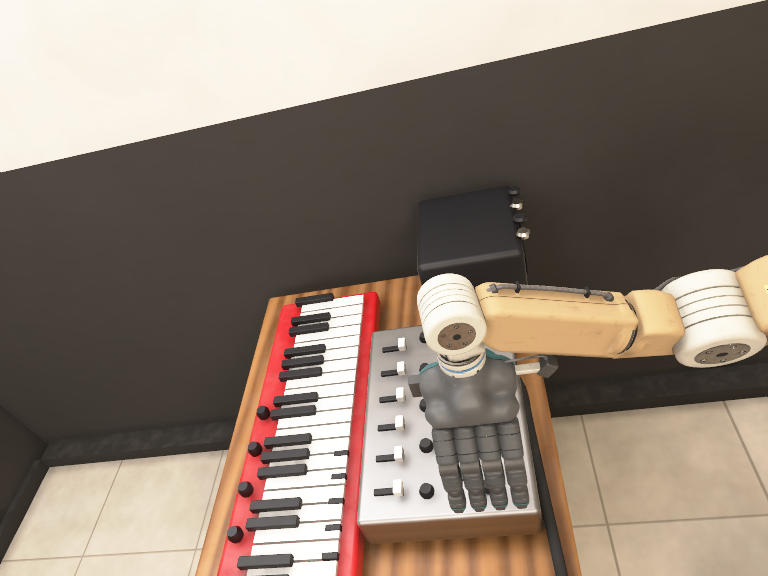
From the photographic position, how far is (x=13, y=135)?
1404 mm

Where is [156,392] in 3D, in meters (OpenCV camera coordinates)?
(-0.854, 0.392, 2.138)

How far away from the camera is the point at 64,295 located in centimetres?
179.3

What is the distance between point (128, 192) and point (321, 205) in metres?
0.512

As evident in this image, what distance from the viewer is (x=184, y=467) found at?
2.219 metres

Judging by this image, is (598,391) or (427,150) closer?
(427,150)

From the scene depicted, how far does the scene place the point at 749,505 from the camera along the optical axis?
5.345ft

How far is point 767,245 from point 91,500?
2.463 meters

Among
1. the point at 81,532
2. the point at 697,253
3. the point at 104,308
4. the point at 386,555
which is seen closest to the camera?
the point at 386,555

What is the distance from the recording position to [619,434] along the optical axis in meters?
1.877

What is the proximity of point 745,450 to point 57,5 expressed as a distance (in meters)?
2.160

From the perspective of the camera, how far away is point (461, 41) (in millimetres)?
1200

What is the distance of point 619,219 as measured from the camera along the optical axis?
1497mm

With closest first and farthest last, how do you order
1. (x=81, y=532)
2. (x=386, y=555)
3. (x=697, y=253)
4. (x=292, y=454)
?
(x=386, y=555) → (x=292, y=454) → (x=697, y=253) → (x=81, y=532)

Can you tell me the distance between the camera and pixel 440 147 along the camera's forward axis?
1375 mm

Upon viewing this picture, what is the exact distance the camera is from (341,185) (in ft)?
4.798

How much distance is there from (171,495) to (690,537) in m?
1.749

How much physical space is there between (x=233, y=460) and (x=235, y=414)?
3.207 feet

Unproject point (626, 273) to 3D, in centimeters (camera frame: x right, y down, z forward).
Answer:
(69.2, -4.1, 162.6)

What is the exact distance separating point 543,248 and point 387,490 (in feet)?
2.780

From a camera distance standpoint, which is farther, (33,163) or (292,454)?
(33,163)

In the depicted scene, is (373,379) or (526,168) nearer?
(373,379)

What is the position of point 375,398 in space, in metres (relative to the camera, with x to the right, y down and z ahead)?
(-0.018, 0.230, 1.188)
